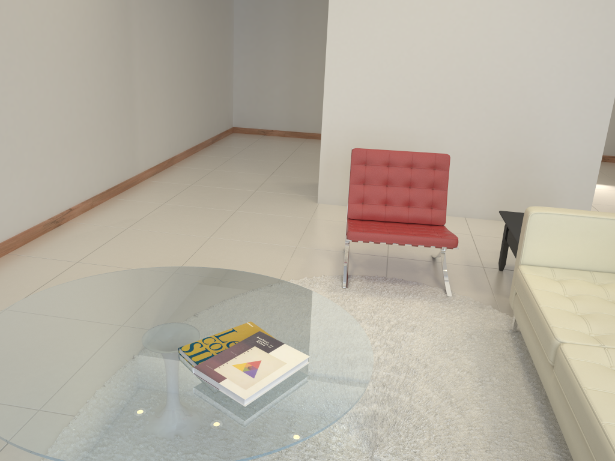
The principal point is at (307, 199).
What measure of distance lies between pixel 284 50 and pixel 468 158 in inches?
170

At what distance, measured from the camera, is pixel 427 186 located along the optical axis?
3746mm

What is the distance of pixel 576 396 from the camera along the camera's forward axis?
73.2 inches

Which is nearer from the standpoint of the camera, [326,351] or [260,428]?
[260,428]

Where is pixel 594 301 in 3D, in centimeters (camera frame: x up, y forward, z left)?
(-48, 247, -133)

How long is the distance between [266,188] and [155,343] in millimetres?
3690

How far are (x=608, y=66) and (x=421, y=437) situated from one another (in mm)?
3712

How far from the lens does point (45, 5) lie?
3.89m

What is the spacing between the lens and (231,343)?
6.59 feet

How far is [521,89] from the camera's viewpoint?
4.62m

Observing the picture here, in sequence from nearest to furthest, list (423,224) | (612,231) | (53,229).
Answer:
(612,231) < (423,224) < (53,229)

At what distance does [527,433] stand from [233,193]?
12.3ft

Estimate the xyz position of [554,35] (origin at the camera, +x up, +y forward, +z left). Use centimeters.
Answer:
(138, 446, -207)

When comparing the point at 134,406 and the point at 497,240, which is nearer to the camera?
the point at 134,406

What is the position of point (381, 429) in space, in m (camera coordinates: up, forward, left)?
(-0.96, 2.21, -0.31)

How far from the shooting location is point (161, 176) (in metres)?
5.92

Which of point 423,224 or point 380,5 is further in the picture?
point 380,5

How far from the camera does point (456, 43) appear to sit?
460 cm

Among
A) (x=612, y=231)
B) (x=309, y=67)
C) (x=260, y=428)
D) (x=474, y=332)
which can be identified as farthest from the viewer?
(x=309, y=67)

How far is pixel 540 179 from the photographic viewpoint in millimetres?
4803

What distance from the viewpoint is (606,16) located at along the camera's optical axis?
14.3 feet

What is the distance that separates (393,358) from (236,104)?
6.55 metres

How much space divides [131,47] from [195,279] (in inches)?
135
